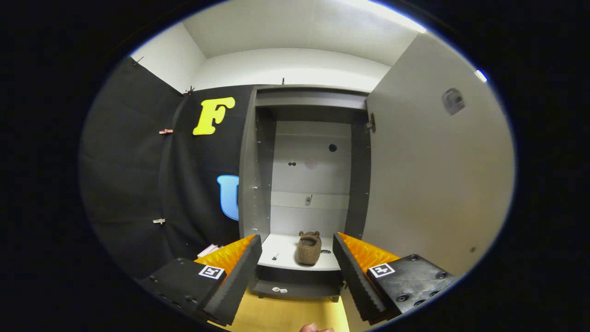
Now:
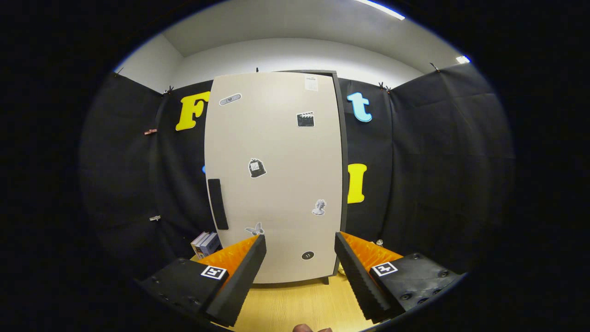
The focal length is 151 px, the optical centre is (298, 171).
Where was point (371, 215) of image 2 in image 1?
hidden
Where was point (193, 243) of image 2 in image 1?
[201, 254]
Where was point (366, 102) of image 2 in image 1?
hidden
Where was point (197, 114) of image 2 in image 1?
[217, 120]
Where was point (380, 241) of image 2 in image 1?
hidden
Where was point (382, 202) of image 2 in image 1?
hidden
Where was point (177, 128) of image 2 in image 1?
[194, 132]
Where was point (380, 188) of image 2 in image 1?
hidden
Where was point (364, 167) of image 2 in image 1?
hidden
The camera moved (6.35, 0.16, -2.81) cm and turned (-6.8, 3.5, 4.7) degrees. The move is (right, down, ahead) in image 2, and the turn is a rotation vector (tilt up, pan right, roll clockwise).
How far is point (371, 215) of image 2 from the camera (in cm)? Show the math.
In image 1: hidden, so can't triangulate
Estimated depth: about 97.3 cm
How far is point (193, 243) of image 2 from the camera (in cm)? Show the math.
In image 1: (201, 254)
Lens distortion: too large to triangulate
Estimated depth: about 46.5 cm
